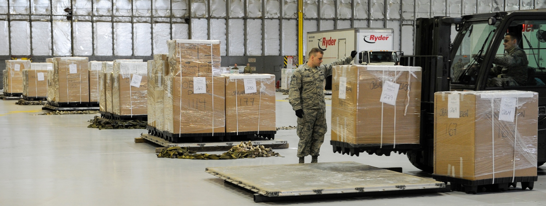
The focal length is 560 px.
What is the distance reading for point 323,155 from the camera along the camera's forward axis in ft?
28.0

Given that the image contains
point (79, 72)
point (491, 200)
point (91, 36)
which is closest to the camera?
point (491, 200)

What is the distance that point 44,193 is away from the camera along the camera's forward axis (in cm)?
575

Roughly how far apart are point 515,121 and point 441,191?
1.01m

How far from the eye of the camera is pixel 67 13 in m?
29.7

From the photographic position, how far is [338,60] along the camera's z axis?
6.95 metres

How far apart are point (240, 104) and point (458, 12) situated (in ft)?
94.1

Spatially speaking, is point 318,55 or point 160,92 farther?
point 160,92

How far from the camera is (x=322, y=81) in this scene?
7.15m

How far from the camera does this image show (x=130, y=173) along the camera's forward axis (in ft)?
22.9

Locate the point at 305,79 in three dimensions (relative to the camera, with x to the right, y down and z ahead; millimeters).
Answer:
(408, -294, 7031)

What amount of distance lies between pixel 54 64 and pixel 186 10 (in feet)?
51.2

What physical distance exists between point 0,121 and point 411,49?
25758 millimetres

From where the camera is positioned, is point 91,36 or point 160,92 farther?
point 91,36

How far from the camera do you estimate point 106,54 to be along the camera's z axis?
30.2 meters

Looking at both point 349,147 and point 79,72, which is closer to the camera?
point 349,147

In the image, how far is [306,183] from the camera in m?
5.54

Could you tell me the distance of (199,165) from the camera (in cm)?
764

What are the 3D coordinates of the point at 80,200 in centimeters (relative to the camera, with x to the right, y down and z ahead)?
(-184, 93, 538)

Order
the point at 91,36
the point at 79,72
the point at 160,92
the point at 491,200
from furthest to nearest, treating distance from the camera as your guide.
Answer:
the point at 91,36
the point at 79,72
the point at 160,92
the point at 491,200

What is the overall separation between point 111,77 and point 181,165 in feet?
19.9

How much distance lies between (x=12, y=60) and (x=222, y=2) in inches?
445

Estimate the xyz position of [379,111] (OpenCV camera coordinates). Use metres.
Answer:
(1.15, 0.09, 6.08)
